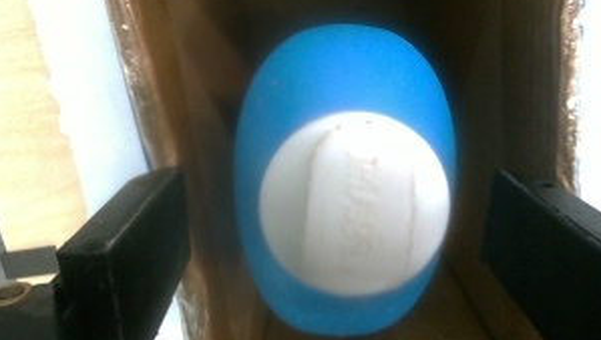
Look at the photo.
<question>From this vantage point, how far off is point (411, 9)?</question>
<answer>Point (411, 9) is at a depth of 23.6 cm.</answer>
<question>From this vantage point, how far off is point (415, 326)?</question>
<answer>Point (415, 326) is at a depth of 15.6 cm.</answer>
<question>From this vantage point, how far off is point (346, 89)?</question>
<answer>Point (346, 89) is at a depth of 8.3 cm.</answer>
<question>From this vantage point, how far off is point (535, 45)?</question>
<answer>Point (535, 45) is at a depth of 10.7 cm.</answer>
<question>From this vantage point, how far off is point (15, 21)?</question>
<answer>Point (15, 21) is at a depth of 28.0 cm.</answer>
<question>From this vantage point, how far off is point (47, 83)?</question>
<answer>Point (47, 83) is at a depth of 28.6 cm.</answer>
